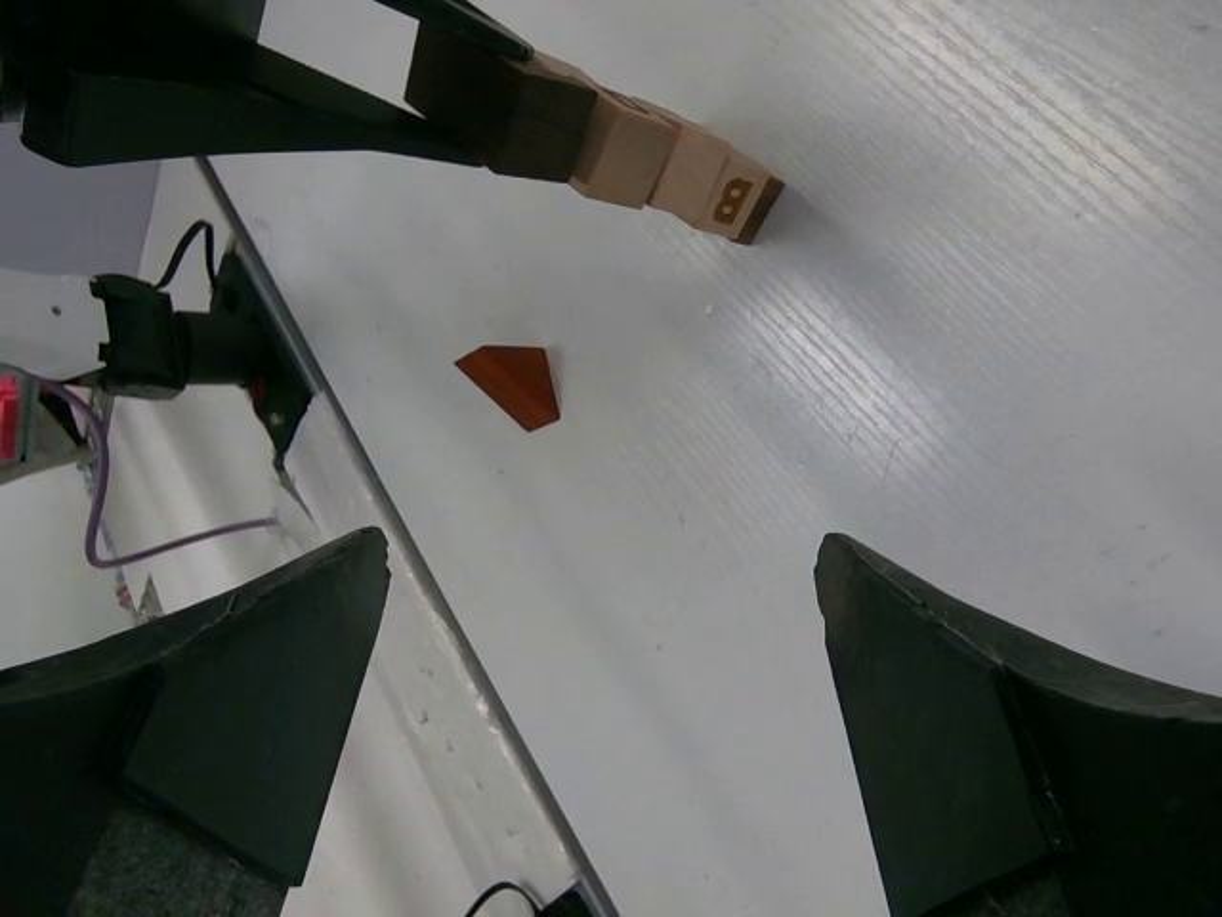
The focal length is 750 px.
Question: Give your best guess for how wide the dark brown block at (x=524, y=113) is. Use m.
Answer: roughly 0.028 m

Question: Does the reddish-brown block at (x=510, y=373) surpass 0.023 m in width?
Answer: Yes.

Question: I'd like to know which is nearer the camera: the reddish-brown block at (x=510, y=373) or the light tan block at (x=631, y=142).
Answer: The light tan block is nearer.

Question: how far away is the dark brown block at (x=524, y=113) from the camera in this shot
Use m.
Answer: Around 0.215 m.

